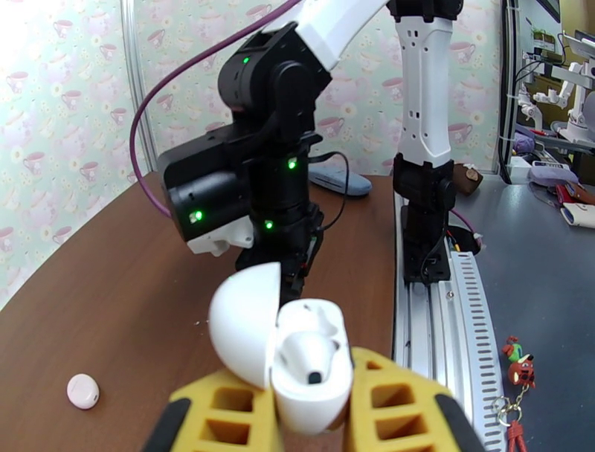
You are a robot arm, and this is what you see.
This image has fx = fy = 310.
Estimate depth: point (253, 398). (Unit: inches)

2.5

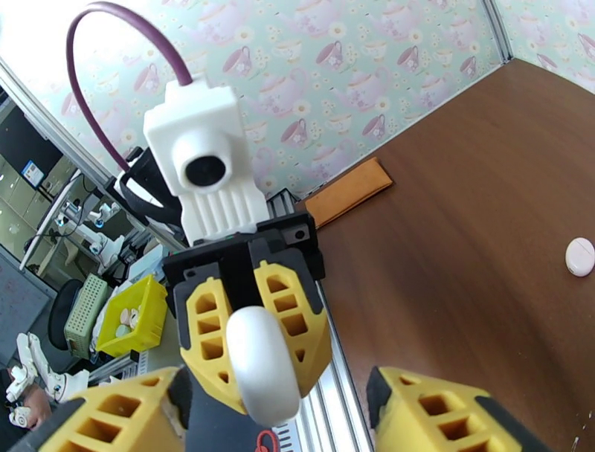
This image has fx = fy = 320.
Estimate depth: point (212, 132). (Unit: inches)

5.0

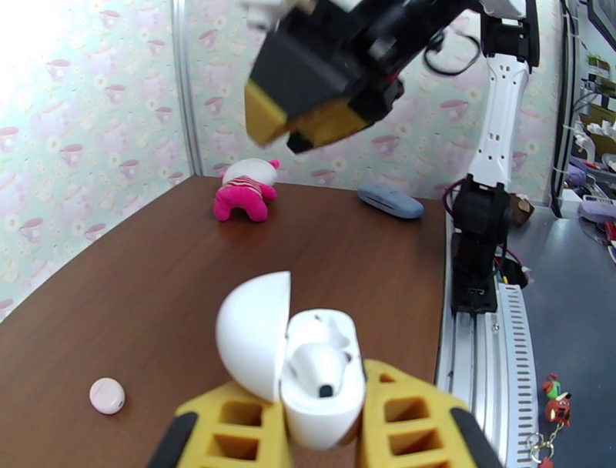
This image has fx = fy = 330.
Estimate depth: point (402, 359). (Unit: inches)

13.3

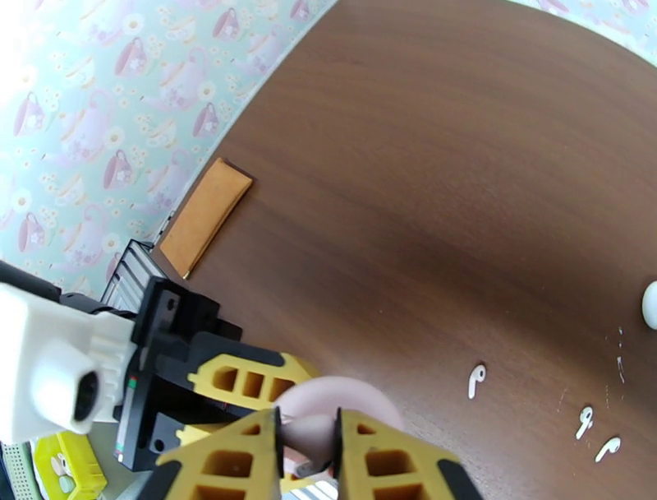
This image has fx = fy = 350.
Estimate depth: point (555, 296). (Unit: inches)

10.7

